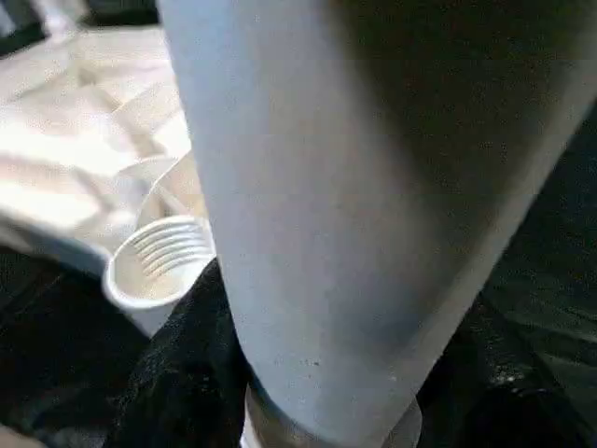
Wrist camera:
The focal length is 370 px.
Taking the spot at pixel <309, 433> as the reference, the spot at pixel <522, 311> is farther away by 150mm.
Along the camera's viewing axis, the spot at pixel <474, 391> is 68mm out.
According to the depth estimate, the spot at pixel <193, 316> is 76mm from the camera.
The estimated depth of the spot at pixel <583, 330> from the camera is 215mm.
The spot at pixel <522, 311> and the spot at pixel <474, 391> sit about 195mm from each other.
